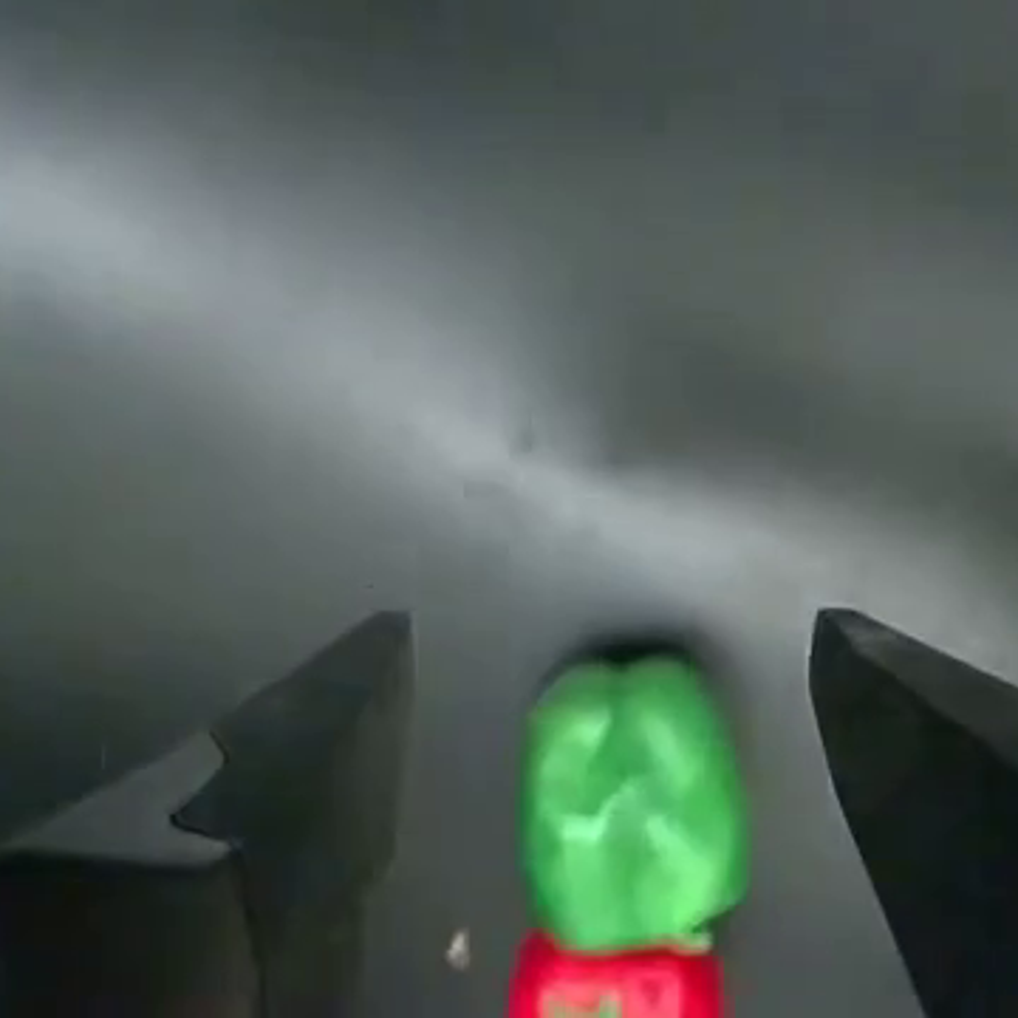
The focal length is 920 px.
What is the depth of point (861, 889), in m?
0.333
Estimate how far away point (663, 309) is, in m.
0.312
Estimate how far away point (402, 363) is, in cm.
32.9
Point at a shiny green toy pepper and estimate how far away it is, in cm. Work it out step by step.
Position in the image: (632, 801)
Endpoints: (626, 667), (641, 946)
Apparent span = √((641 − 626)² + (946 − 667)²) = 279 px
Physical span ≈ 8.2 cm
Depth = focal length × physical span / apparent span = 920 × 8.2 / 279 = 27.0 cm
